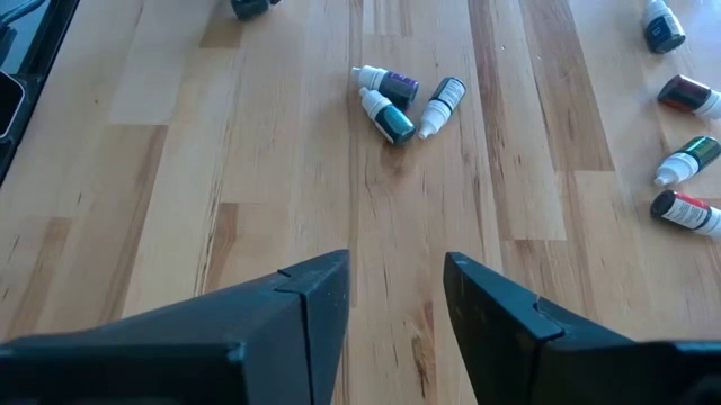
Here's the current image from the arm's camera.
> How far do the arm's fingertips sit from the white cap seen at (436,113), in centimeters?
~16.0 centimeters.
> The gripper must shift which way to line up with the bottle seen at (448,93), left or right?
Right.
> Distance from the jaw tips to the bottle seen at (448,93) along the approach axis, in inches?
~6.4 inches.
